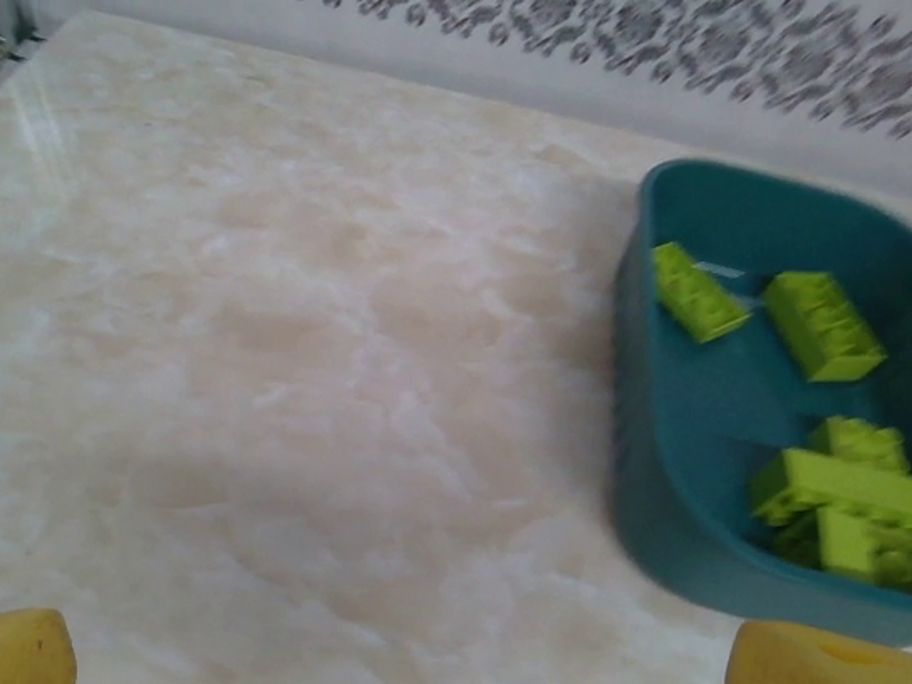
Prompt: In the approach direction, what's the distance between the fingertips and the teal tray at (659, 487)?
Response: approximately 0.135 metres

Prompt: how much do we shift the wrist sideways to center the fingers on the teal tray at (659, 487)
Response: right: 0.095 metres

